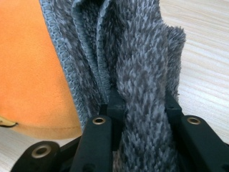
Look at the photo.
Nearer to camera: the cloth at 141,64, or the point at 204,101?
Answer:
cloth at 141,64
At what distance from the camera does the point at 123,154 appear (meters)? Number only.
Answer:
0.071
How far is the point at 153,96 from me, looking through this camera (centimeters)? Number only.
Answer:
7.2
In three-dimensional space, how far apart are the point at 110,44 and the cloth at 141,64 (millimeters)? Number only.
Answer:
27
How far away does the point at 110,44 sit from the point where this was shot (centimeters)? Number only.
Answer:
9.3
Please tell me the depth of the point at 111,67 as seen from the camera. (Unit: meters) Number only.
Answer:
0.095
